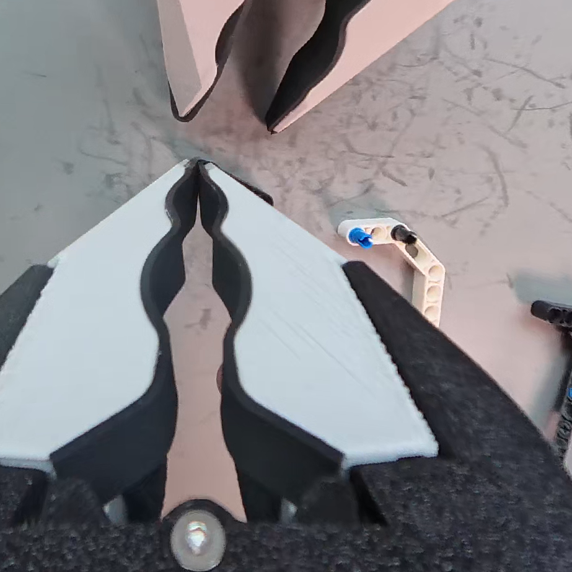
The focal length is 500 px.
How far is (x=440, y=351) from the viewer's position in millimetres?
86

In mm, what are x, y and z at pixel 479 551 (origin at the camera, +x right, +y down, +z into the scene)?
(20, 28, 64)

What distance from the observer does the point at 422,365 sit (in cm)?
8.3

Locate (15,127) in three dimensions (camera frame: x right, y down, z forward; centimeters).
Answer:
(-8.5, -4.9, 13.9)

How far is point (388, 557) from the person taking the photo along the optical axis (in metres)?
0.057

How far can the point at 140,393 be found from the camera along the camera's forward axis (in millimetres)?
71

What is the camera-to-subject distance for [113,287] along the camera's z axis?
0.087 m

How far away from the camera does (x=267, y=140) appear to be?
16.6 cm

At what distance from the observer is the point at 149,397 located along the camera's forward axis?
0.071 meters

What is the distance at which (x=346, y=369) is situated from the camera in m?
0.080

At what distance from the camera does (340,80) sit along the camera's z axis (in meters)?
0.136
